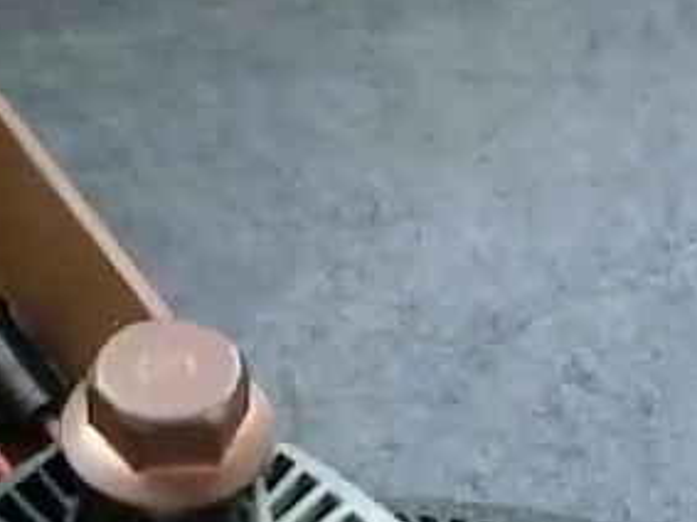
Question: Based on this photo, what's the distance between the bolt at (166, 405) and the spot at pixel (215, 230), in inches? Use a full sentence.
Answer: The Euclidean distance from the bolt at (166, 405) to the spot at pixel (215, 230) measures 9.4 inches.

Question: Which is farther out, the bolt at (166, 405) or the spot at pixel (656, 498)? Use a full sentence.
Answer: Between the spot at pixel (656, 498) and the bolt at (166, 405), the one that lies farther from the camera is the spot at pixel (656, 498).

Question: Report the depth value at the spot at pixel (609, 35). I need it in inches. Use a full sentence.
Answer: The distance between the camera and the spot at pixel (609, 35) comes out to 18.1 inches.

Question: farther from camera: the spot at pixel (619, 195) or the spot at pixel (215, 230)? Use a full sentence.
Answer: Of the spot at pixel (619, 195) and the spot at pixel (215, 230), the more distant from the viewpoint is the spot at pixel (619, 195).

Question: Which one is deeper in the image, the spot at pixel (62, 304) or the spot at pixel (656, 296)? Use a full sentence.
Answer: As for the spot at pixel (656, 296) and the spot at pixel (62, 304), the farther away is the spot at pixel (656, 296).

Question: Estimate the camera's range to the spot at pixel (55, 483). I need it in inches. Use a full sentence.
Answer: The image puts the spot at pixel (55, 483) at a depth of 4.4 inches.

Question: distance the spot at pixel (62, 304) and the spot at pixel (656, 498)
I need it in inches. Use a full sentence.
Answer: distance from the spot at pixel (62, 304) to the spot at pixel (656, 498) is roughly 6.8 inches

